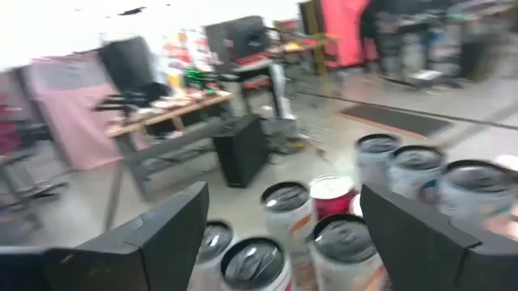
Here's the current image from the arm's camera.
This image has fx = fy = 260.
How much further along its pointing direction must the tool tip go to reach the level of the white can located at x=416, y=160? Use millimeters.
165 mm
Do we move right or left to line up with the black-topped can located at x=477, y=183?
Right
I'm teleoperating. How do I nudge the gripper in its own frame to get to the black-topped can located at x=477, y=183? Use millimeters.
Right 182 mm, down 53 mm, forward 110 mm
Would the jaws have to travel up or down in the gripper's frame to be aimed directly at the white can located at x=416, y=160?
Down
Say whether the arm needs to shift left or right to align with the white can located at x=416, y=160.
Right
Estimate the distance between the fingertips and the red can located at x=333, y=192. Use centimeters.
23.0 cm
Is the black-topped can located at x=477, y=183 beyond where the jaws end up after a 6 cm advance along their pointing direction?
Yes
